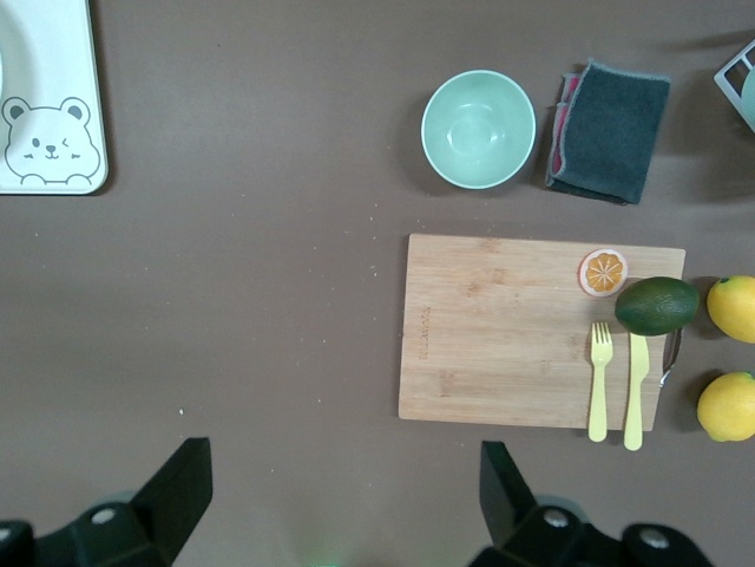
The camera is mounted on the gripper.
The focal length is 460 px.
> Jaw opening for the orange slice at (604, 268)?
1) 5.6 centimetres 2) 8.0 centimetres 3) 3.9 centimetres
1
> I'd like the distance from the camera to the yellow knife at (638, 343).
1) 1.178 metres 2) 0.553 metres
2
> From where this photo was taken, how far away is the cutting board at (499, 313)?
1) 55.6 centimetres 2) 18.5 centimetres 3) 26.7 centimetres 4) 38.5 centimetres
1
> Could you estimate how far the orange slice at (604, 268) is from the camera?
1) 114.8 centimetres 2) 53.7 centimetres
2
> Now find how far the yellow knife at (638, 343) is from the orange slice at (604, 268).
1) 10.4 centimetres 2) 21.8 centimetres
1
